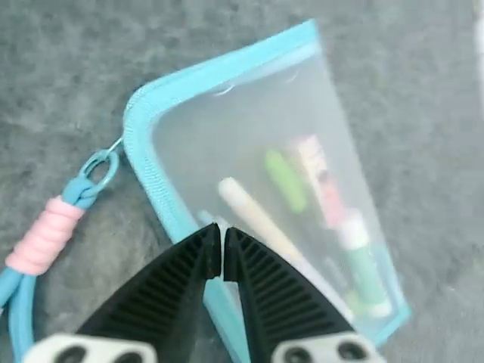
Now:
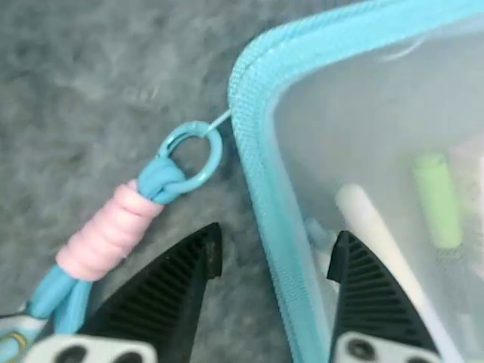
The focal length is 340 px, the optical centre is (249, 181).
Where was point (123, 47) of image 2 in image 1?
[53, 95]
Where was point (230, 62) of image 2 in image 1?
[128, 100]
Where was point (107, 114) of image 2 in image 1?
[46, 141]
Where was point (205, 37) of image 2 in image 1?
[108, 85]
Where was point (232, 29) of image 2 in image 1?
[126, 79]
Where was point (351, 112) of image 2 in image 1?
[214, 124]
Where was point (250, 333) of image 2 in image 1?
hidden
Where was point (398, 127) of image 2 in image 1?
[246, 131]
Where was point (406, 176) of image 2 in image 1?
[259, 162]
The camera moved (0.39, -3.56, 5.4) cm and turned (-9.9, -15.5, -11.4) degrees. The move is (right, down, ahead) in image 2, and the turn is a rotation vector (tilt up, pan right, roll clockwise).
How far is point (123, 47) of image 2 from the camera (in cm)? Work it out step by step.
In image 1: (53, 95)
Lens distortion: small
Corrected for the turn = (53, 95) rotated by (9.9, 15.5, 11.4) degrees = (177, 14)
Parallax in x = 177 - 123 = 54 px
Pixels from centre = 177 - 249 = -72 px
Depth = (focal length * move right - pixels from centre * move ahead) / parallax = (340 * 0.39 - (-72) * 5.4) / 54 = (132.6 - (-388.8)) / 54 = 521.4 / 54 = 9.7 cm
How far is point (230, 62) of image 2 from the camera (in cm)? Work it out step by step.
In image 1: (128, 100)
Lens distortion: small
Corrected for the turn = (128, 100) rotated by (9.9, 15.5, 11.4) degrees = (244, 27)
Parallax in y = 27 - 62 = -35 px
Pixels from centre = 27 - 181 = -154 px
Depth = (focal length * move down - pixels from centre * move ahead) / parallax = (340 * (-3.56) - (-154) * 5.4) / (-35) = (-1210.4 - (-831.6)) / (-35) = -378.8 / (-35) = 10.8 cm
